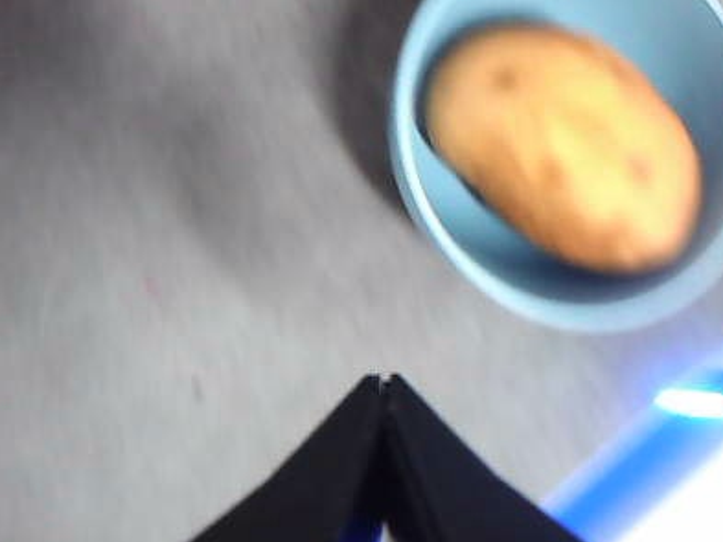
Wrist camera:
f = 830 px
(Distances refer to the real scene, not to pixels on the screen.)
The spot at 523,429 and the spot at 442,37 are 140 millimetres apart.
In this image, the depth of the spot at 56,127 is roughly 261 millimetres.
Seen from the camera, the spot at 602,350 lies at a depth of 308 millimetres.
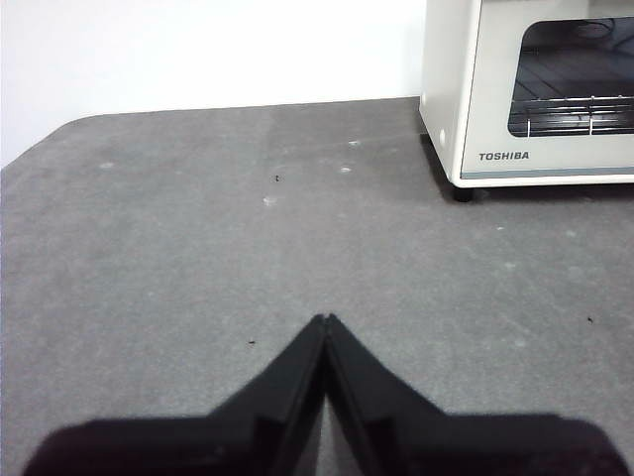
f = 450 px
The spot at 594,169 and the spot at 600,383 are 209 millimetres apart.
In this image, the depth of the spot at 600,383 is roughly 251 millimetres.
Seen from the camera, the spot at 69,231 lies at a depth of 419 millimetres.
